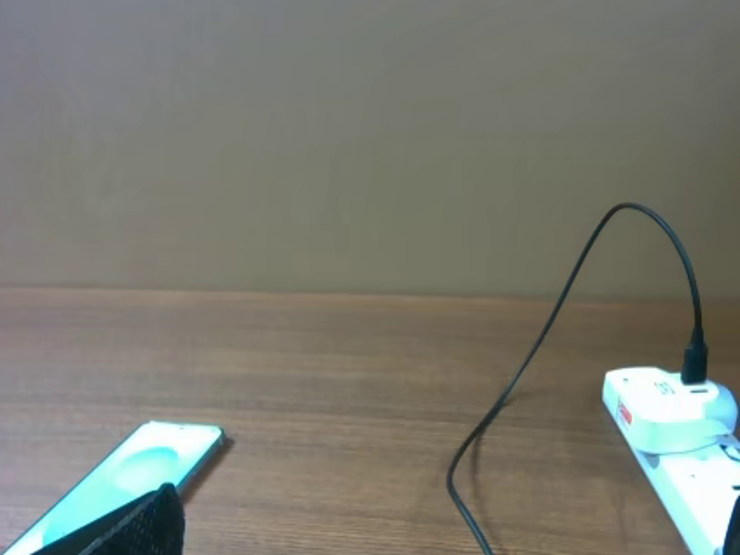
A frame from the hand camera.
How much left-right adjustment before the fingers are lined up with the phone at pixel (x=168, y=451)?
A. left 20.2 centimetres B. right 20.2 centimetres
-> A
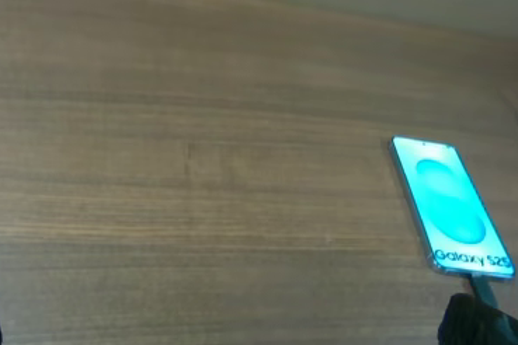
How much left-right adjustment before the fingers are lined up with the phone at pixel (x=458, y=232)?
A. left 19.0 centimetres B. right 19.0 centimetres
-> B
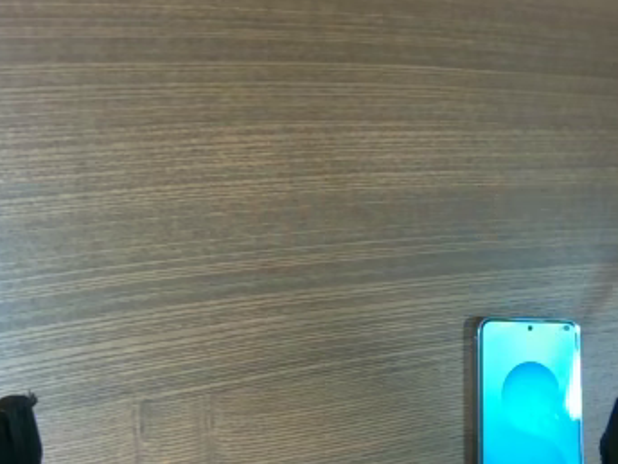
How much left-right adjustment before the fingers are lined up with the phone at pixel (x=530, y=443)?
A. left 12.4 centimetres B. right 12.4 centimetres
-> B
